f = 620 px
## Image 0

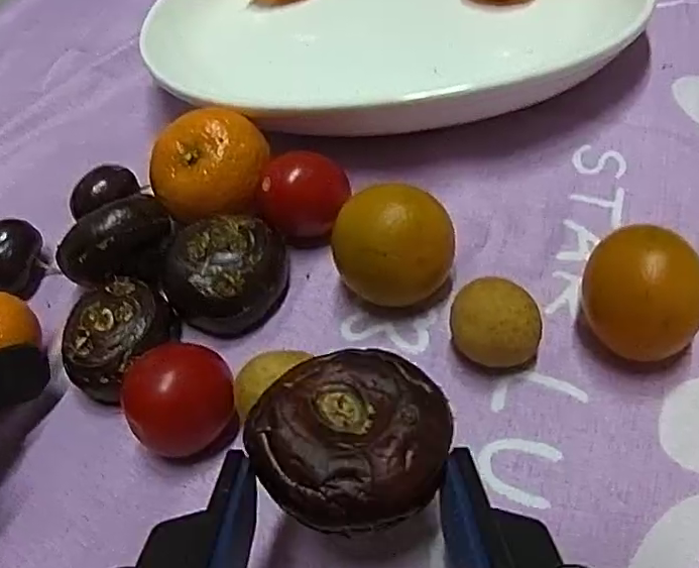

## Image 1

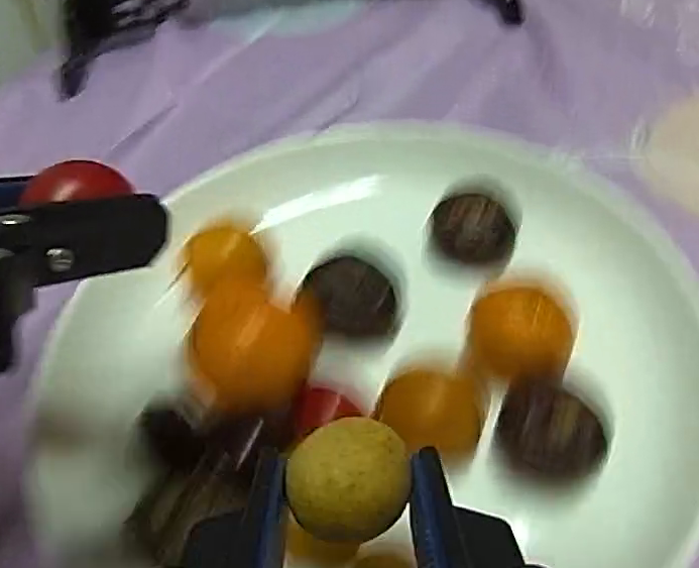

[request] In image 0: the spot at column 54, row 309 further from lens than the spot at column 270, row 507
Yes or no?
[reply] yes
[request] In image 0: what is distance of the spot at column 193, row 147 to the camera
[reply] The camera is 0.208 meters from the spot at column 193, row 147.
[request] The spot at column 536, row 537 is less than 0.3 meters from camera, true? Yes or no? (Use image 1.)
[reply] yes
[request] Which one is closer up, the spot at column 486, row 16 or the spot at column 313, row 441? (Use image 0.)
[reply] The spot at column 313, row 441 is nearer the lens.
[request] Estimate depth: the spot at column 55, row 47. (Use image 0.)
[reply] 0.390 meters.
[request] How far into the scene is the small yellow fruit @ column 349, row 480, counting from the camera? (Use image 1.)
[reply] Roughly 0.110 meters.
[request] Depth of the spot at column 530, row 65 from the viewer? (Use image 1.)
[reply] Somewhere near 0.408 meters.
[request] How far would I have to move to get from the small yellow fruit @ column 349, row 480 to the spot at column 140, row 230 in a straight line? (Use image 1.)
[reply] It comes to 0.075 meters.
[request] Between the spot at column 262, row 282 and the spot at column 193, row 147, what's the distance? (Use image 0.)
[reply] Just about 0.058 meters.
